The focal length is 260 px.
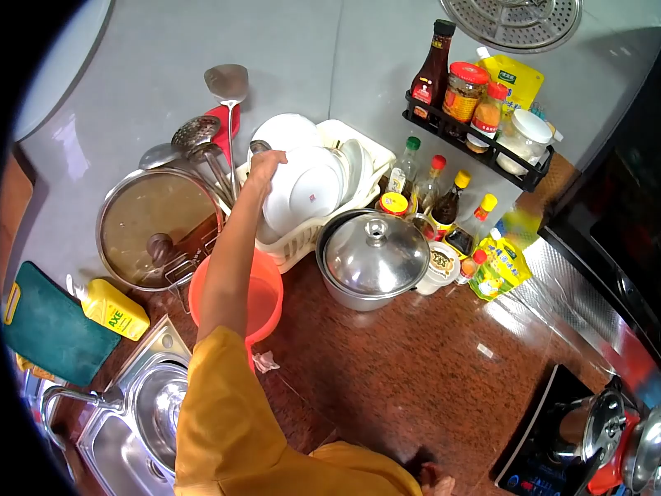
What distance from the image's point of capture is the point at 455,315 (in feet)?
1.891

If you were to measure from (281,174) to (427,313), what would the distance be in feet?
1.531

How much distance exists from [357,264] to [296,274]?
0.648ft

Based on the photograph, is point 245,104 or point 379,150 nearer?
point 245,104

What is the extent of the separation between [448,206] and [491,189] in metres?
0.114

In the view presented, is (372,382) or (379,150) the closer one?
(372,382)

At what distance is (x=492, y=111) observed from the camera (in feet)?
0.959

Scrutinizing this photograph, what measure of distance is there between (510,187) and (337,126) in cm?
52.7

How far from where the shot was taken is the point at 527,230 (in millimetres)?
505

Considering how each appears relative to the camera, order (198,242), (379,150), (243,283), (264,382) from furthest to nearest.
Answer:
(379,150)
(198,242)
(264,382)
(243,283)

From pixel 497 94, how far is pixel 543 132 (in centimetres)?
9.8

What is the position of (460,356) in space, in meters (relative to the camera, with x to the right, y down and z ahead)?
(0.303, 0.267, 0.516)

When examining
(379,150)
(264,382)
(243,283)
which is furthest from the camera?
(379,150)

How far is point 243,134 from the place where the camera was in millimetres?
555

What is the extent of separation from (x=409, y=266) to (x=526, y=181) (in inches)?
10.46

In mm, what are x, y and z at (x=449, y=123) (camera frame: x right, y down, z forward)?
(194, -218, 366)

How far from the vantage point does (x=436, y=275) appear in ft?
1.687

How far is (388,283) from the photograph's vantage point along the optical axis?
0.484m

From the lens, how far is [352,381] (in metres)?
0.494

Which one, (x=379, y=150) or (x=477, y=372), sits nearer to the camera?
(x=477, y=372)

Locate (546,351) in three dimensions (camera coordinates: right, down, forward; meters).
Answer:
(0.621, 0.317, 0.503)

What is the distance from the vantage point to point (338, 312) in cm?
58.6

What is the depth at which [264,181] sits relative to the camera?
423 mm
